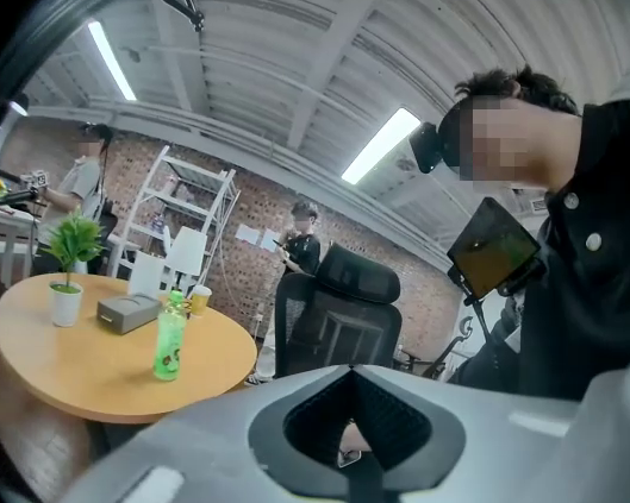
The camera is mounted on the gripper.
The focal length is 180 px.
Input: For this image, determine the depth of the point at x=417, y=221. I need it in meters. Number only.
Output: 3.144
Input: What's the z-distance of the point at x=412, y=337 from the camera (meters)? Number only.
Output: 3.198
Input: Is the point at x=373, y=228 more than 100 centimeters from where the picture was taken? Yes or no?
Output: yes
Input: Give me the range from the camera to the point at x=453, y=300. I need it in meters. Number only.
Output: 3.581
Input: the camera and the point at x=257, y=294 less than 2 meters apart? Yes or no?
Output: no
